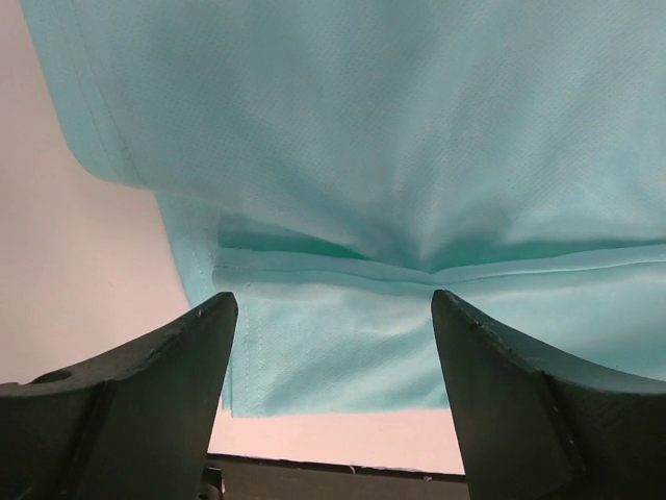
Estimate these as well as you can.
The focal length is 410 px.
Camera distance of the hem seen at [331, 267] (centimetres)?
17.6

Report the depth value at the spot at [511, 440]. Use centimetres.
8.4

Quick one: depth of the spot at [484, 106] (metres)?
0.143

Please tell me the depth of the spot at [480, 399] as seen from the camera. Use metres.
0.101

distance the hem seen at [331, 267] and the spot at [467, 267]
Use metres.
0.059

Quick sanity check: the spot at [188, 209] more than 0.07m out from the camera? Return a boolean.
true

